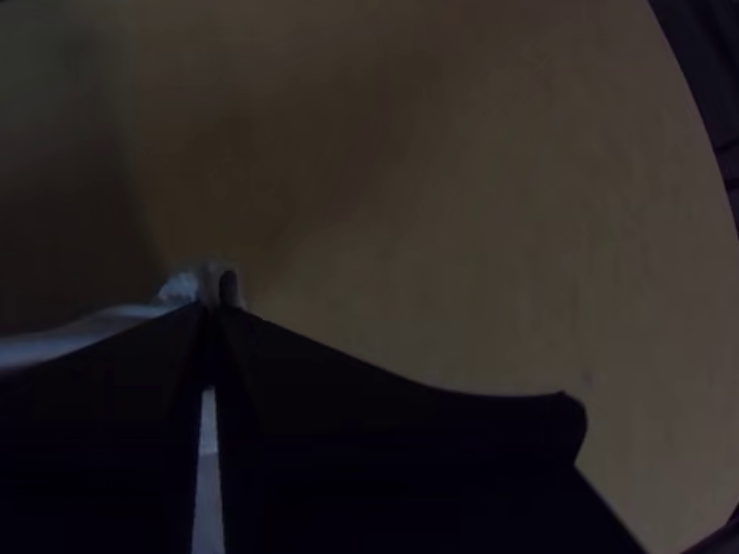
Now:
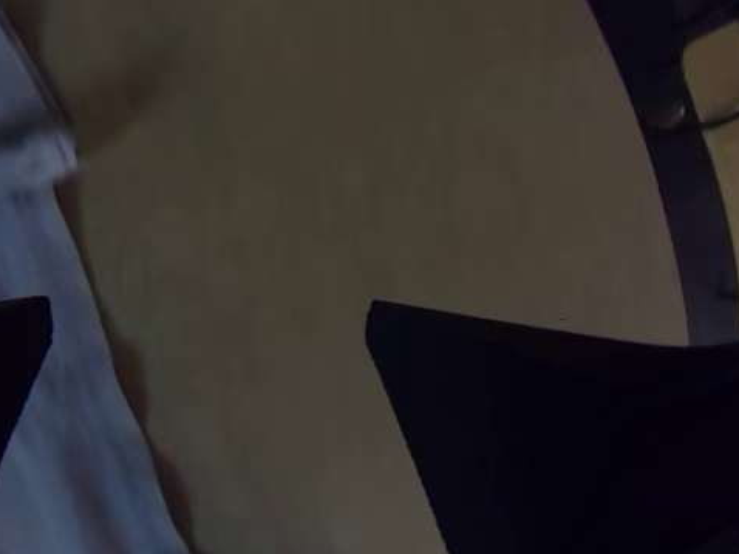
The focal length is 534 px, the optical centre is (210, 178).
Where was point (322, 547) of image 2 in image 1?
out of view
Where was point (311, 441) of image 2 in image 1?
out of view
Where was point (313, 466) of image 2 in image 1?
out of view
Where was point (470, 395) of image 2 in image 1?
on the gripper
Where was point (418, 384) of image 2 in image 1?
on the gripper
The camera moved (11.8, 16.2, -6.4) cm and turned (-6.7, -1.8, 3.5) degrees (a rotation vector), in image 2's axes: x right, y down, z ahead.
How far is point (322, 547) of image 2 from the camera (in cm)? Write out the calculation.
Match in image 1: out of view, so can't triangulate
Estimated depth ≈ 21.0 cm
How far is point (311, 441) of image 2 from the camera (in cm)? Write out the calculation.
Match in image 1: out of view, so can't triangulate
Estimated depth ≈ 21.8 cm
